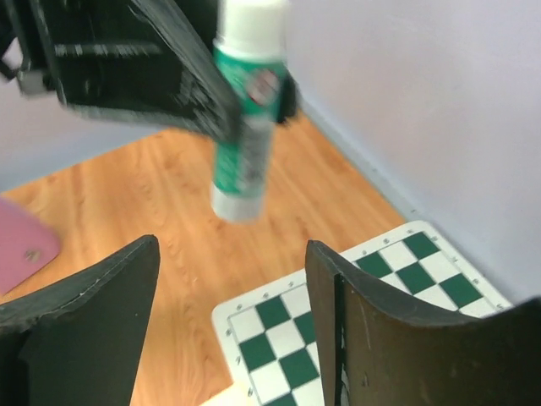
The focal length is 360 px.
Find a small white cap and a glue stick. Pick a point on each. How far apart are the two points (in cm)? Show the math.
Small white cap: pixel (253, 19), depth ~ 9.0 cm
Glue stick: pixel (250, 54), depth ~ 9.5 cm
Gap in the image plane ~ 0.7 cm
Depth gap = 9.5 - 9.0 = 0.5 cm
Total distance = sqrt(gap in the image plane**2 + depth gap**2) = sqrt(0.7**2 + 0.5**2) = 0.9 cm
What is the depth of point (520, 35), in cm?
31.1
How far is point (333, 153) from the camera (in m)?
0.637
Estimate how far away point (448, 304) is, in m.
0.437
